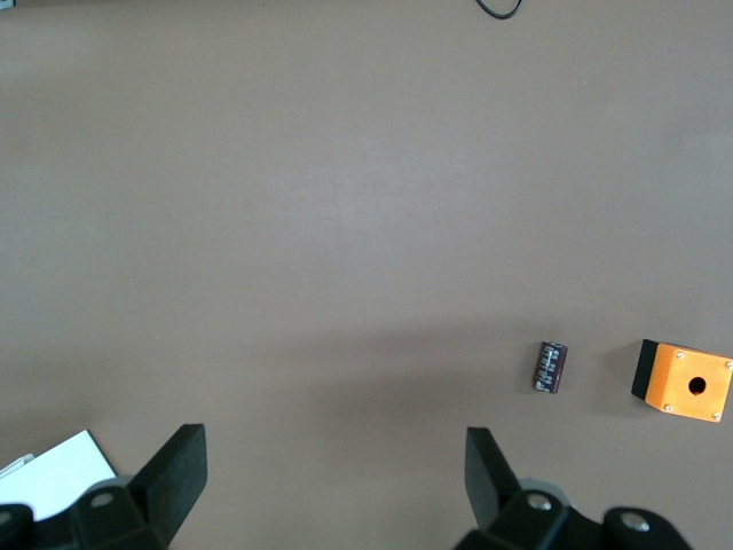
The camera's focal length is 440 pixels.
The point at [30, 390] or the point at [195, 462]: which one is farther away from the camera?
The point at [30, 390], I'd say.
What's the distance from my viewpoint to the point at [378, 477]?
The depth is 601 millimeters.
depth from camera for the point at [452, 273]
The camera is 580 millimeters from the point at [452, 273].
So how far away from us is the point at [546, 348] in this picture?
That's 570 millimeters.
